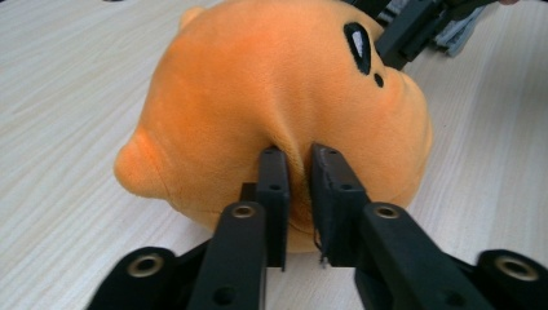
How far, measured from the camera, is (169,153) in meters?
0.107

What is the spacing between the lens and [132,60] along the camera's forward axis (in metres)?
0.250

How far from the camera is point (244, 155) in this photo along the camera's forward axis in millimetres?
99

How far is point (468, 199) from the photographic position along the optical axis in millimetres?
176

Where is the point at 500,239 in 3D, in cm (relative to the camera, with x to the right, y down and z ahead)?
(13.2, 4.9, 16.2)

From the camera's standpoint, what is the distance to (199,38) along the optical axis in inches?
4.33

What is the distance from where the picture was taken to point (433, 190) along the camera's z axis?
18.0 centimetres

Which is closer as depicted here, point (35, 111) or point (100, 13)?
point (35, 111)

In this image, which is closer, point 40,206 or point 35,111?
point 40,206

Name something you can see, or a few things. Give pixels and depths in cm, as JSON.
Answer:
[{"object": "orange plush", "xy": [278, 84], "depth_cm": 10.2}]

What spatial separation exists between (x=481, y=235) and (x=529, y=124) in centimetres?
11.3

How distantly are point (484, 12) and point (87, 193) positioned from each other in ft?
1.338

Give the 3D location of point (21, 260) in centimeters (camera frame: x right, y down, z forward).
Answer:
(-13.9, 5.8, 15.3)

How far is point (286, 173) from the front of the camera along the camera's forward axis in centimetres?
8.3

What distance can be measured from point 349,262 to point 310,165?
0.109 feet

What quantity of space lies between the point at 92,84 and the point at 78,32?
3.31 inches

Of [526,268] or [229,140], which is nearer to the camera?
[526,268]

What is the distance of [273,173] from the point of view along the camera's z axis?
3.21 inches
